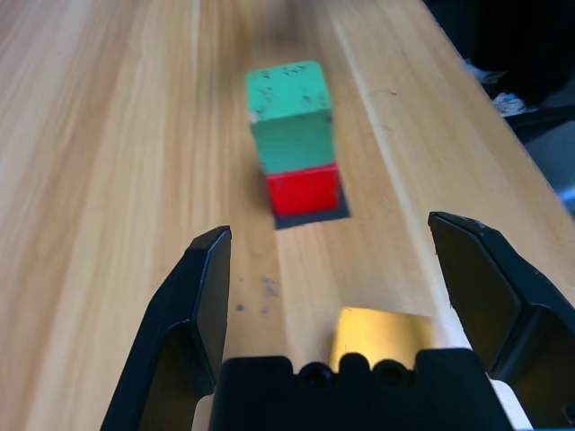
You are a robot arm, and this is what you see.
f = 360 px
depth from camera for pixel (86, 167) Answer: 28.3 cm.
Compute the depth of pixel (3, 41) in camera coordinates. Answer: 41.5 cm.
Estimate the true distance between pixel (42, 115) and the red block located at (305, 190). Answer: 27.7 cm.
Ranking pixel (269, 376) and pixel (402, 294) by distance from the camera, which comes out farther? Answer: Pixel (402, 294).
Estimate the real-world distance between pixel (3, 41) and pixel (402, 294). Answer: 52.0 cm.
